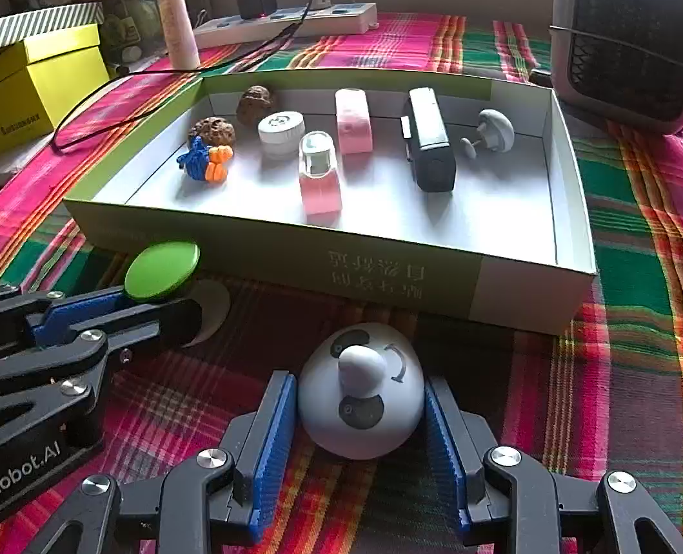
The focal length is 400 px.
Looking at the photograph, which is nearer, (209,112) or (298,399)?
(298,399)

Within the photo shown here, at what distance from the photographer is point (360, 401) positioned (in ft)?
0.350

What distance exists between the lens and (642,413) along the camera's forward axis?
0.106 metres

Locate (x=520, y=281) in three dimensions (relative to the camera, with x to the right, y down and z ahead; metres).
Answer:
(0.056, 0.001, 0.116)

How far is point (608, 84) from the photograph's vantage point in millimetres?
207

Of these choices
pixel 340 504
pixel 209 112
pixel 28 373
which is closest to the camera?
pixel 28 373

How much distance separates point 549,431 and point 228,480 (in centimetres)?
10.0

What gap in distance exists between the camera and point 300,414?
11.5cm

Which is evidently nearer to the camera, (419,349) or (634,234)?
(419,349)

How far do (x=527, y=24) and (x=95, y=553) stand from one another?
2.016ft

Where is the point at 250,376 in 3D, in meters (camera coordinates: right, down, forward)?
(-0.033, 0.036, 0.138)

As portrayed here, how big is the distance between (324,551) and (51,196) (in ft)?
1.037

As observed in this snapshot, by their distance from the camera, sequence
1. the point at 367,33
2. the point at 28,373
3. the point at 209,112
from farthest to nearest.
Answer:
1. the point at 367,33
2. the point at 209,112
3. the point at 28,373

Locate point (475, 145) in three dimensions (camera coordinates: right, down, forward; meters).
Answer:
(0.077, -0.076, 0.212)

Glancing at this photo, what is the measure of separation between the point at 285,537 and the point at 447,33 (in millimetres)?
475

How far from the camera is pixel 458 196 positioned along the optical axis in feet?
0.608

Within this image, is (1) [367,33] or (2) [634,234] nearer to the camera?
(2) [634,234]

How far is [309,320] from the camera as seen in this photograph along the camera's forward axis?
0.151 m

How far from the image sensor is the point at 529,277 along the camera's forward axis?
0.114 metres

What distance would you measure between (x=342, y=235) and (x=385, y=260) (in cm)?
1.6

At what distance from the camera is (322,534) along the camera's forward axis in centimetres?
10.0

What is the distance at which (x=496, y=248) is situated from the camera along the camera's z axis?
0.161 metres

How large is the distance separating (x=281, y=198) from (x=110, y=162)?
0.356 feet
